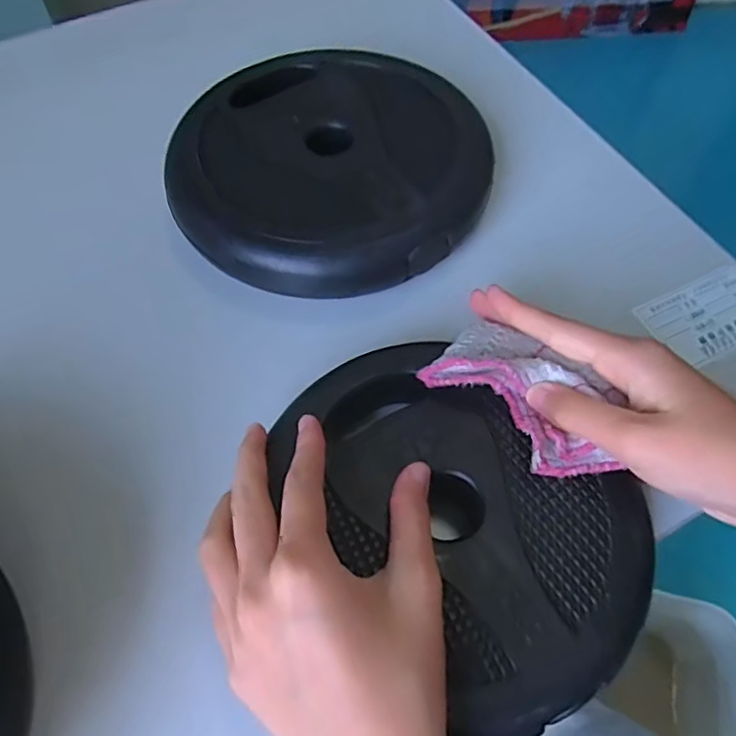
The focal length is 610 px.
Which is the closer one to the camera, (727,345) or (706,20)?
(727,345)

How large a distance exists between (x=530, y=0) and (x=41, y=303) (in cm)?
177.5

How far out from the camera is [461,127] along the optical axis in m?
0.384

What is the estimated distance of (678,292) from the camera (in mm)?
371

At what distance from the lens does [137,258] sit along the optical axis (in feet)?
1.640

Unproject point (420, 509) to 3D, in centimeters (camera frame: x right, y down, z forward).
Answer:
(2.2, 6.0, 25.4)

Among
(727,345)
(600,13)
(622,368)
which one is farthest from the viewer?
(600,13)

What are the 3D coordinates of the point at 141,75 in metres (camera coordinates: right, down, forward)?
(-0.183, -0.236, 0.490)

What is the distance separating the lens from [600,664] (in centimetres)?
23.9

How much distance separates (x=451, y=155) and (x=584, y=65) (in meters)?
1.868

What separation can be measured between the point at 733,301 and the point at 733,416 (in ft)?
0.517

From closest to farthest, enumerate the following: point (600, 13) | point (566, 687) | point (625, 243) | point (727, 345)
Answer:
point (566, 687) → point (727, 345) → point (625, 243) → point (600, 13)

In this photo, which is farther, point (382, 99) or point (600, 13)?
point (600, 13)

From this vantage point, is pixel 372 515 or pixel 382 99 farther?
pixel 382 99

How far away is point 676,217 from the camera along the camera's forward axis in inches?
15.88

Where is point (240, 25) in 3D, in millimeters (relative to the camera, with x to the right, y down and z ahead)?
(-110, -294, 521)

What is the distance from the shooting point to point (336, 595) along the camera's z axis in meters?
0.212

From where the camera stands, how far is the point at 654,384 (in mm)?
249

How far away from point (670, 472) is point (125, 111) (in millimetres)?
468

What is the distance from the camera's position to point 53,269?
47.4 cm

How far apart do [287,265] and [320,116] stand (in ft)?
0.399

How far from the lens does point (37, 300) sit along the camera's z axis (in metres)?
0.465

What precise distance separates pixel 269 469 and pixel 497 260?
0.215 metres
